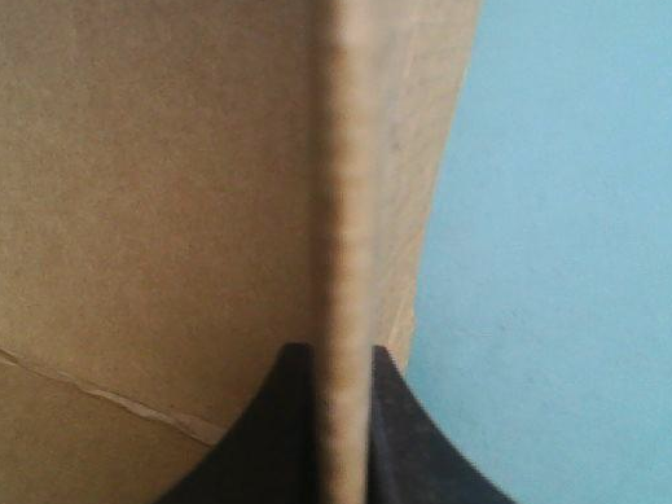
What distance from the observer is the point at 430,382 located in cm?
32.1

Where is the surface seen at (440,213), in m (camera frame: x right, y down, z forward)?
(0.055, -0.020, 0.335)

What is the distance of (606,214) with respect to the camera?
1.091ft

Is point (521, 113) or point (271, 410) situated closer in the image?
point (271, 410)

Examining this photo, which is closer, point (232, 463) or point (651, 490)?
point (232, 463)

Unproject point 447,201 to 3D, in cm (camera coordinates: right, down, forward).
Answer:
(5.8, -2.7, 33.5)

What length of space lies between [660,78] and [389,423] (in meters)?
0.323

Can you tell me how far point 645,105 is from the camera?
34.1 centimetres

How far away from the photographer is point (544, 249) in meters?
0.330

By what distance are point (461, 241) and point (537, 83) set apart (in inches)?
3.81

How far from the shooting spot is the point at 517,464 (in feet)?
1.031

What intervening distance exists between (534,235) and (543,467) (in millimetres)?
112

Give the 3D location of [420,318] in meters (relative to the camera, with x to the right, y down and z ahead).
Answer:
(0.043, 0.033, 0.326)

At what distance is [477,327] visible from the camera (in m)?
0.325

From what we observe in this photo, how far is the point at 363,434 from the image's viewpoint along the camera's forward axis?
93 millimetres

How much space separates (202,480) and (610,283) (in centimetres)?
29.3

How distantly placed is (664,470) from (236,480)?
299 millimetres

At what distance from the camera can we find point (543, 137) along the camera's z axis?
13.38 inches

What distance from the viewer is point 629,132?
339 millimetres

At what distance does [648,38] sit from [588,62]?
3.5 cm

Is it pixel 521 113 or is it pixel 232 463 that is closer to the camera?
pixel 232 463
